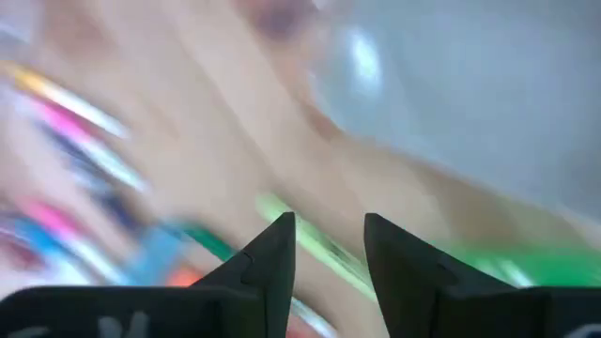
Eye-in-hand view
From where this photo was taken, how far away is the spot at pixel (304, 32)? Spell it out.
Answer: two hundred sixteen millimetres
Give the depth of the spot at pixel (14, 67) relative to the camera. Spell it out.
Answer: two hundred thirty-four millimetres
Between the spot at pixel (304, 32) and the spot at pixel (431, 179), how far is it? Spell it out.
Answer: one hundred thirty-eight millimetres
The spot at pixel (431, 179) — depth? Spell it out.
Answer: two hundred seventeen millimetres
What depth would a depth sensor at the camera report for the spot at pixel (527, 137)? Spell it out.
Answer: two hundred eight millimetres
